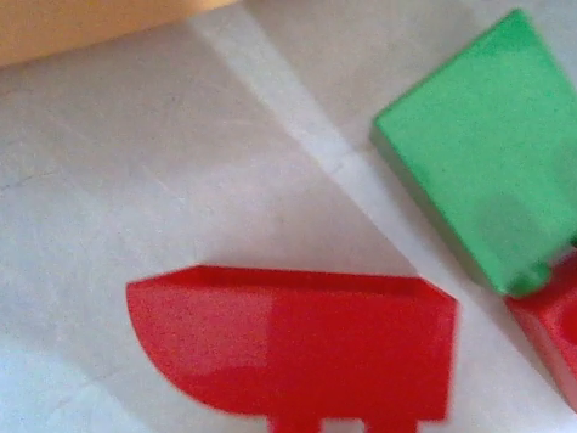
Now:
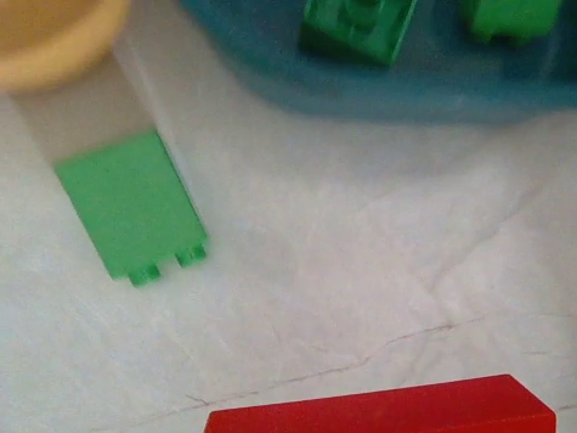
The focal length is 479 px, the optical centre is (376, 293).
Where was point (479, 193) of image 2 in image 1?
out of view
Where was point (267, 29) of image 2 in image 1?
out of view
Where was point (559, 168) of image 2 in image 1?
out of view
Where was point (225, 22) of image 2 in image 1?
out of view
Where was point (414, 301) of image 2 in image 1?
out of view
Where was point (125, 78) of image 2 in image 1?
out of view
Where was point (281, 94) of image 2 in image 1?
out of view
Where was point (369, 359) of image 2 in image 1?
out of view
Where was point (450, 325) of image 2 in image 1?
out of view
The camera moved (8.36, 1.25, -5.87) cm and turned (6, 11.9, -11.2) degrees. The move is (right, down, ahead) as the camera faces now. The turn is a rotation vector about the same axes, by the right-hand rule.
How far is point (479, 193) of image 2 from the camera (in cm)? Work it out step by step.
In image 1: out of view, so can't triangulate
Depth by eye ≈ 19.1 cm
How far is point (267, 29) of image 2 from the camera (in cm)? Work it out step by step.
In image 1: out of view, so can't triangulate
Depth by eye ≈ 16.4 cm
